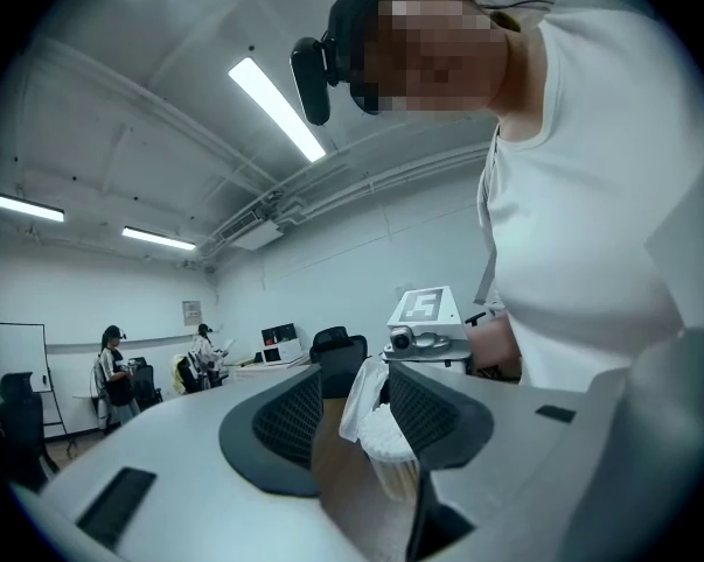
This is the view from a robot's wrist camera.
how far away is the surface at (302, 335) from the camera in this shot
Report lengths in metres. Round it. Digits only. 3.1
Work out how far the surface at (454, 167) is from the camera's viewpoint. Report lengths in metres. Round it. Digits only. 2.4
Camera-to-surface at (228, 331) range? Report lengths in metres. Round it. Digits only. 3.7
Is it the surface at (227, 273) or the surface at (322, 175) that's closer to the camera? surface at (322, 175)
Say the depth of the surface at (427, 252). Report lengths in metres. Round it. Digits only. 2.5
